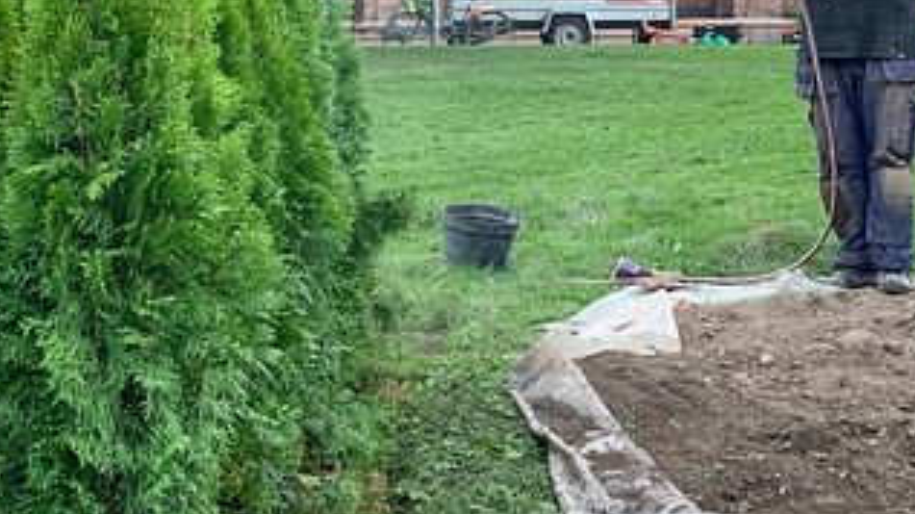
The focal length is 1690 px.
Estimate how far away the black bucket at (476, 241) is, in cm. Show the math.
Edge pixels: (442, 231), (518, 231)
Physical size ≈ 31.6 cm
Size in pixels = 518 - 442 = 76 px
Distance = focal length · physical size / size in pixels = 1690 · 31.6 / 76 = 702.7 cm
